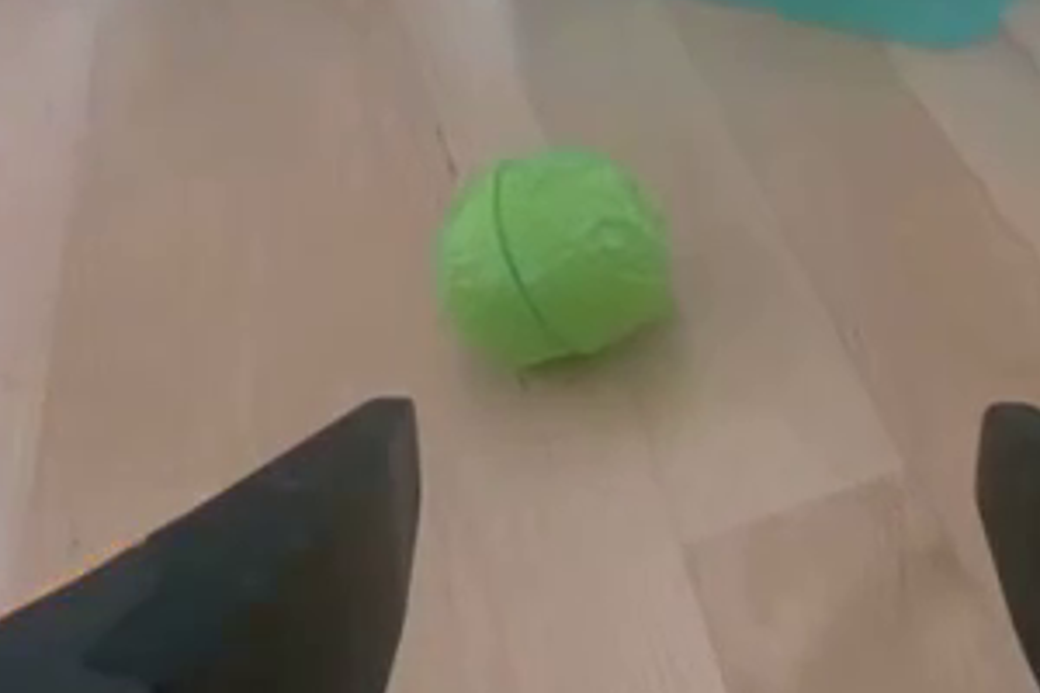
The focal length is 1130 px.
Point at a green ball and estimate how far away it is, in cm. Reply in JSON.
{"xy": [552, 258], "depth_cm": 23.7}
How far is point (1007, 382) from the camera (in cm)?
23.4
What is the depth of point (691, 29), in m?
0.334
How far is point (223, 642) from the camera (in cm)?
6.2
